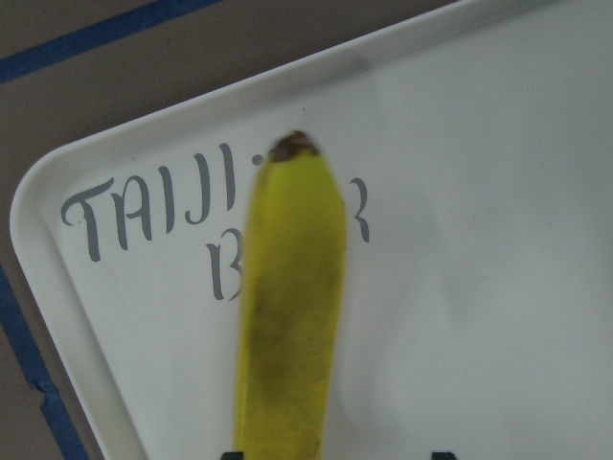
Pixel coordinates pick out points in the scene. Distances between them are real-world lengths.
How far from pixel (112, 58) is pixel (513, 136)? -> 18.4 cm.
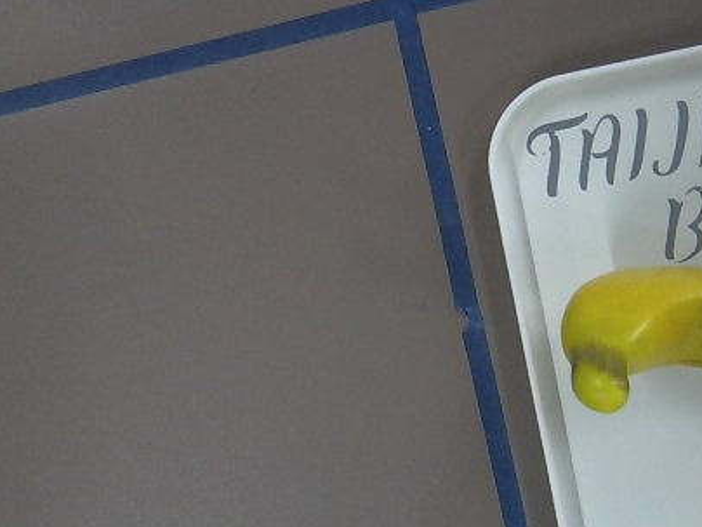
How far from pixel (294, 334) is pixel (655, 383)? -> 15.9 cm.
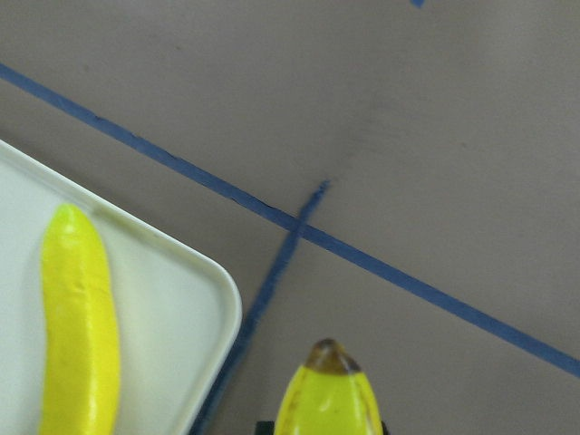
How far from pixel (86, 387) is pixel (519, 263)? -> 27.7 cm.
